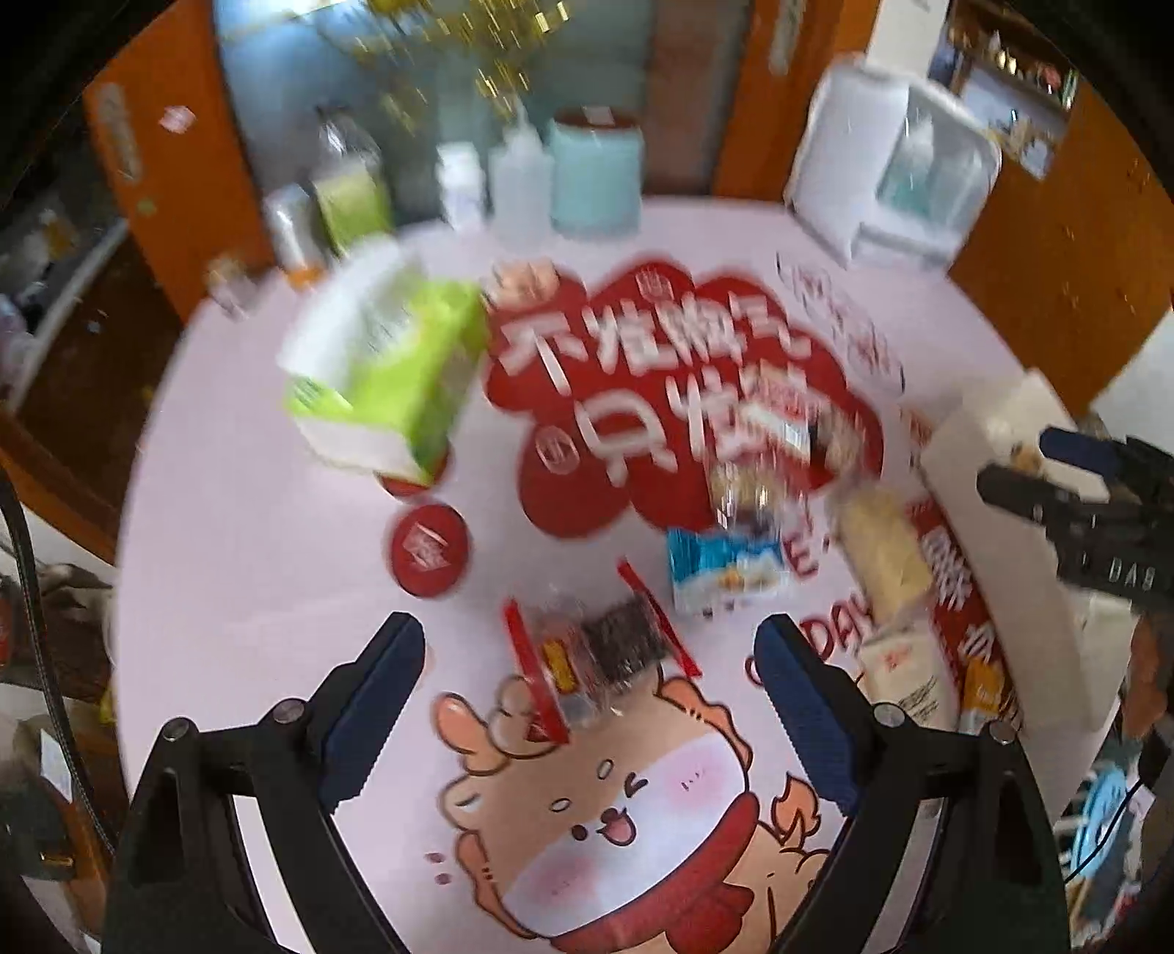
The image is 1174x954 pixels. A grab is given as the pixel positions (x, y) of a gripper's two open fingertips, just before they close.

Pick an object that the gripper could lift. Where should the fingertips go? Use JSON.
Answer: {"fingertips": [[678, 500], [798, 553]]}

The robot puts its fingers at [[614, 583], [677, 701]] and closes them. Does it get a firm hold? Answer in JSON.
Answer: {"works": true}

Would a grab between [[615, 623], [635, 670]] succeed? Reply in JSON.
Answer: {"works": false, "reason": "too_narrow"}

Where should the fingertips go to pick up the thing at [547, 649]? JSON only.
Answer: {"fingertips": [[595, 600], [646, 691]]}

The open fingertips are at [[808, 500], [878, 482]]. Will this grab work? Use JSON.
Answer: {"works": true}

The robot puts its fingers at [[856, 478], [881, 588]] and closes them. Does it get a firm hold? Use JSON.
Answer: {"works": false, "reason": "too_narrow"}

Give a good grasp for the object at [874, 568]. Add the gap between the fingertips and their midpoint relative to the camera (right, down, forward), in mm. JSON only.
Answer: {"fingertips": [[806, 489], [872, 472]], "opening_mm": 73, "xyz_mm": [192, -13, 298]}

